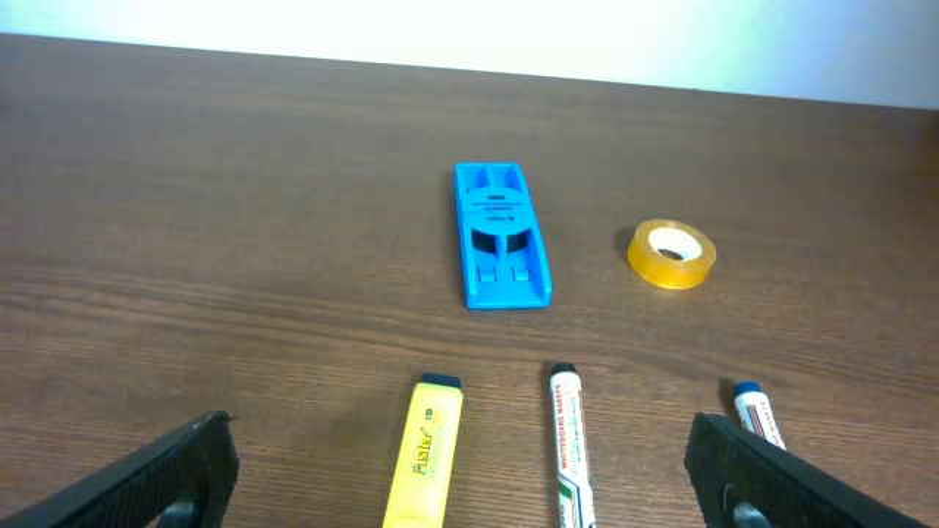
the highlighter height off gripper centerline, wrist view (inches; use signs: + is down):
4
the tape roll camera range (inches):
13
remaining stroke from fingertips to the highlighter (inches):
3
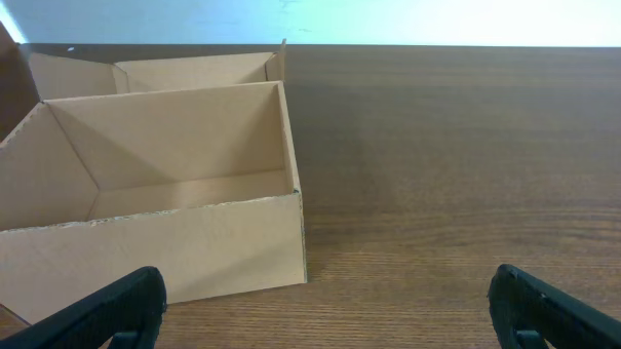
the container @ <154, 249> camera range (inches):
8
